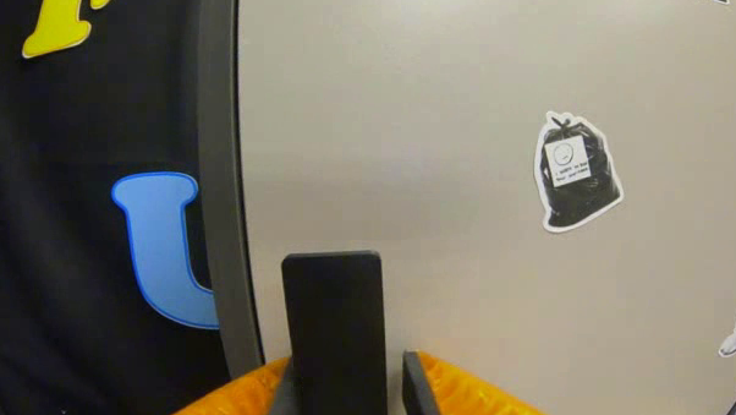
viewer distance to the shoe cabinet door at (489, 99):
14.8 centimeters.
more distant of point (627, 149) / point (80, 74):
Point (80, 74).
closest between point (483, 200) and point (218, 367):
Point (483, 200).
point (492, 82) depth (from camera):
14.8 centimeters.
